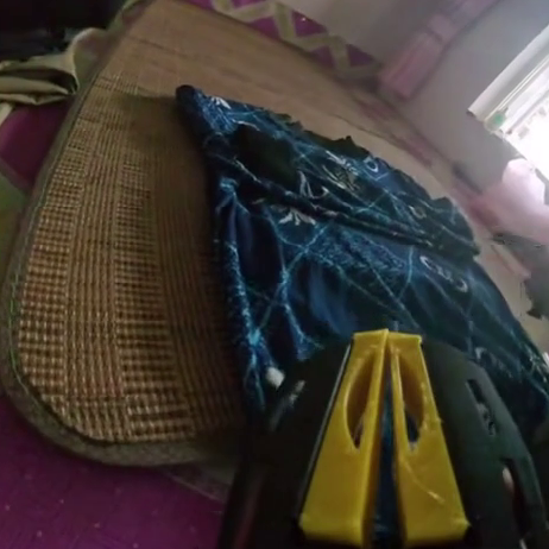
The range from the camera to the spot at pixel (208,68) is 83.8 cm.
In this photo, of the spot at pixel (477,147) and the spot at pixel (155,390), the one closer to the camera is the spot at pixel (155,390).
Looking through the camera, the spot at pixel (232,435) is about 23.2 cm away.
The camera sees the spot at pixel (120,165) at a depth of 39.4 cm.
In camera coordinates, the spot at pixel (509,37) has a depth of 164.8 cm.
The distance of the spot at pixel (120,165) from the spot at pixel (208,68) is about 60.5 cm.
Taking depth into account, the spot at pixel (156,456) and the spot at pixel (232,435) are 5.9 cm apart.
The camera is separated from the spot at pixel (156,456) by 19.7 cm.
